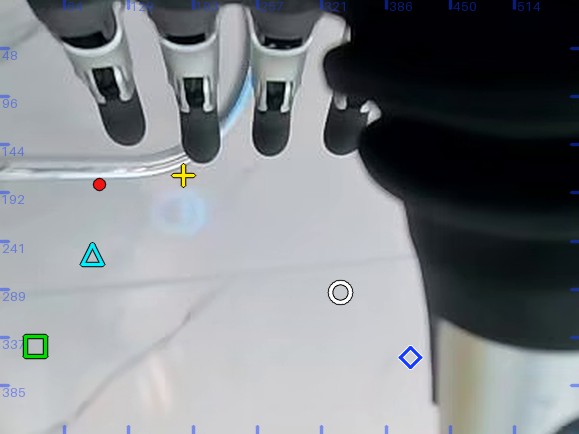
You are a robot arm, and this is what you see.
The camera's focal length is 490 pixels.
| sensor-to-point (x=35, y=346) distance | 48 centimeters |
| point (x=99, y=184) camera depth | 49 centimeters |
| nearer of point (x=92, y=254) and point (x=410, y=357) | point (x=92, y=254) |
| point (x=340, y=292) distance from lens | 62 centimeters |
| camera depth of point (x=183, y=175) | 52 centimeters |
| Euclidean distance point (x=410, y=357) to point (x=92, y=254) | 45 centimeters |
